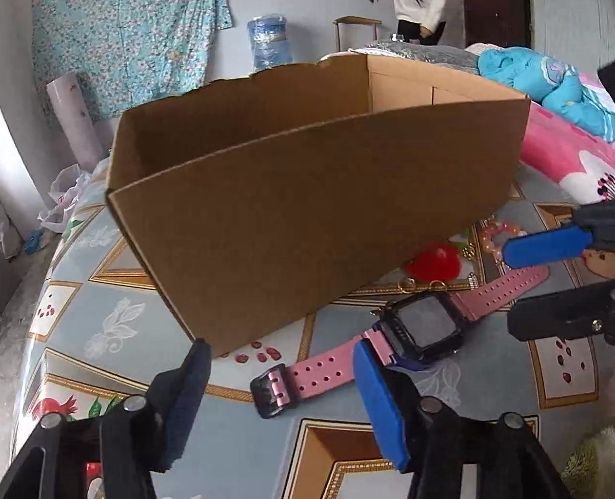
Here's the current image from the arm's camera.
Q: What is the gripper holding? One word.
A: Nothing
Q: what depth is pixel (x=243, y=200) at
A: 11.0 cm
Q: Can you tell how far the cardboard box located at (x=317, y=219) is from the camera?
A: 13.5 cm
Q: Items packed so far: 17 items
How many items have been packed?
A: 17 items
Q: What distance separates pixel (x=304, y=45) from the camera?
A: 181.2 cm
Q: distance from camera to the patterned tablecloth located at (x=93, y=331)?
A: 17.6 cm
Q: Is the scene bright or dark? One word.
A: Bright
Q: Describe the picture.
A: An open cardboard box and a watch with a pink strap sit on a patterned tablecloth, with black and blue gripper fingers in front and a room behind.
